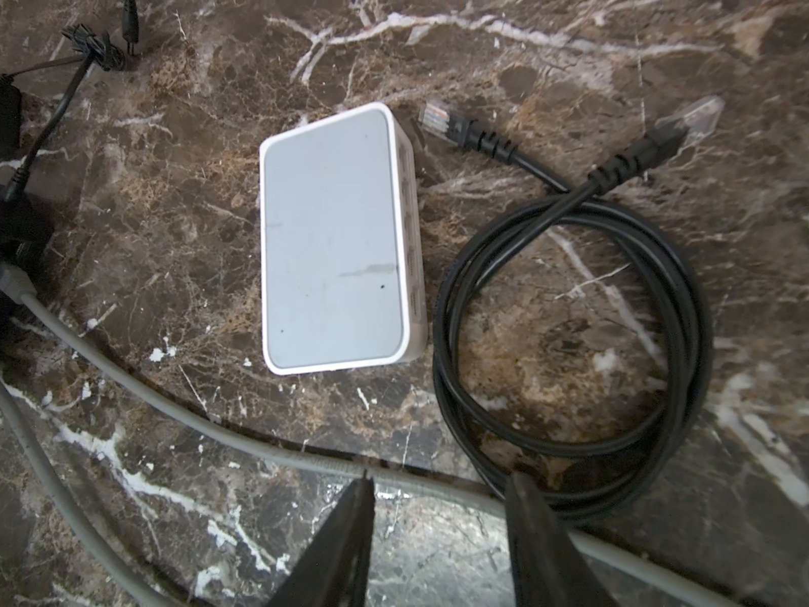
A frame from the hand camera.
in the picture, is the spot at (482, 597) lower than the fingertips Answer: Yes.
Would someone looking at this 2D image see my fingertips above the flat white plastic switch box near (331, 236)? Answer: No.
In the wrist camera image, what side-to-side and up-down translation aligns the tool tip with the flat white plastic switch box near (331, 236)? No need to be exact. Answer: Left: 44 mm, then up: 45 mm.
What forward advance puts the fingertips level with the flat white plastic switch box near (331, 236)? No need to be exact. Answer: Approx. 79 mm.
